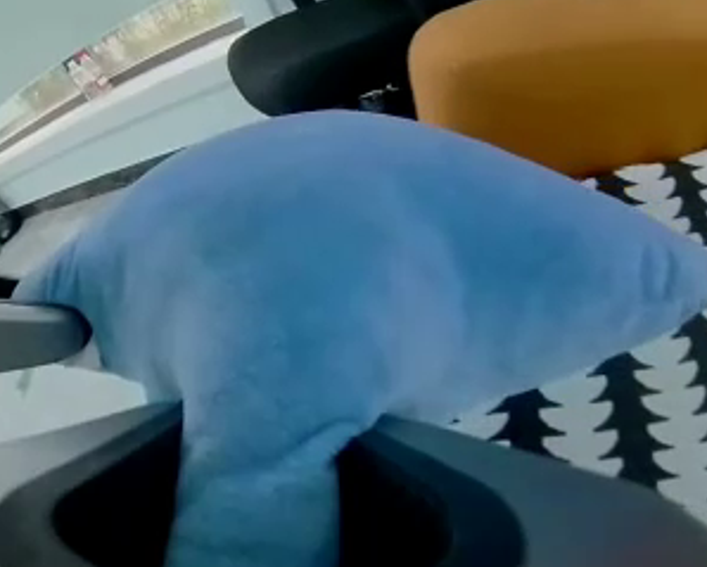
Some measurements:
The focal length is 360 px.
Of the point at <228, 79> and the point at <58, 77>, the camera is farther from the point at <58, 77>.
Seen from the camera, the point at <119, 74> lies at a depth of 118.8 cm.
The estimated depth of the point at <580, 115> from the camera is 26.0 cm.
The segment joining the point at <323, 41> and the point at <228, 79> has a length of 64.2 cm.
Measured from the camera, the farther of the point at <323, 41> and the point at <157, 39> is the point at <157, 39>.
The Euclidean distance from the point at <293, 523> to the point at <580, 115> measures 32.3 cm.
